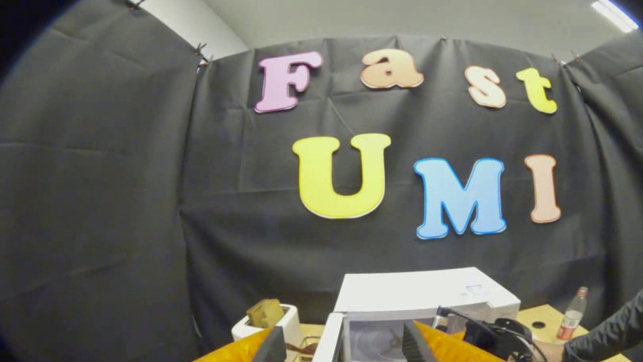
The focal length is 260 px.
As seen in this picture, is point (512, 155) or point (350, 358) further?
point (512, 155)

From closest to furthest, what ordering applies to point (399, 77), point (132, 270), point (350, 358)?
point (350, 358)
point (132, 270)
point (399, 77)

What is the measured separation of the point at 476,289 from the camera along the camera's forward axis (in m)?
0.484

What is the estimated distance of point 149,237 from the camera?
732 millimetres

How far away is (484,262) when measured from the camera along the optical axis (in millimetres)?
763

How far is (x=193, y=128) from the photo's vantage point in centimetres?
98.8

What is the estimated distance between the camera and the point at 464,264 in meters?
0.778

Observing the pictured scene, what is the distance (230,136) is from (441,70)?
3.145 ft

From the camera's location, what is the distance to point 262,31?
2.481 metres

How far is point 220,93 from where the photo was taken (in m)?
1.052

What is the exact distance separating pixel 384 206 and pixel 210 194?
2.152 feet

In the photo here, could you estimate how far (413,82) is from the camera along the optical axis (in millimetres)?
958

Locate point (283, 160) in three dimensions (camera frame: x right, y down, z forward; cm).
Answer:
(-14.1, -8.7, 92.8)

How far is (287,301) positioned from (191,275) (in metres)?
0.438

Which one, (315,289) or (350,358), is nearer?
(350,358)

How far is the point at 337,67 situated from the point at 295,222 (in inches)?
30.77

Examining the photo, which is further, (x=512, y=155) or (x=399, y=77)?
(x=399, y=77)

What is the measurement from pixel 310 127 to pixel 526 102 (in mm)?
1008

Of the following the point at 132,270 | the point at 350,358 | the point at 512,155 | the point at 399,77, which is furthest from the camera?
the point at 399,77

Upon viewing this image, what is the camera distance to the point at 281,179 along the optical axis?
91.0 centimetres

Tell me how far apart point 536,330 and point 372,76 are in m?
1.297

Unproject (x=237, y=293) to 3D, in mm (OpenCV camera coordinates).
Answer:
(-342, 486, 868)

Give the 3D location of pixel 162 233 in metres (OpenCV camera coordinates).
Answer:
(-0.599, 0.198, 0.797)
